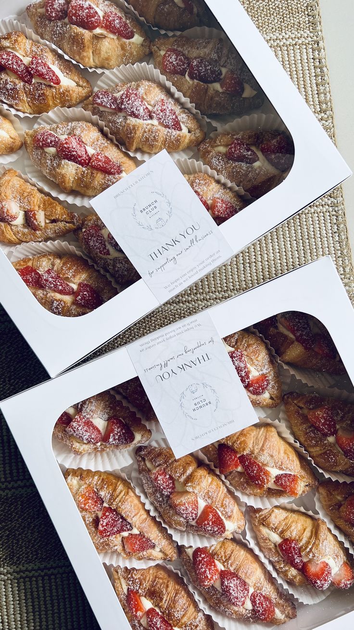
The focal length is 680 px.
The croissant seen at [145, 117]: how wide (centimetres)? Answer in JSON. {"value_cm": 6.1}
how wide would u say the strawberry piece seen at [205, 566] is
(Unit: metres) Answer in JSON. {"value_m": 0.018}
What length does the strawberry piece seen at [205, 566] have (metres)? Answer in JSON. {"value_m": 0.034}
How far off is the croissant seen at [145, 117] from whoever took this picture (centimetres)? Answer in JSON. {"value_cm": 58.3}
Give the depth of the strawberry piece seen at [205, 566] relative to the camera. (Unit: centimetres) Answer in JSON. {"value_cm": 57.7}
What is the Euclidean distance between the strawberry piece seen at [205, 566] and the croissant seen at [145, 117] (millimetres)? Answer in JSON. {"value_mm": 383}
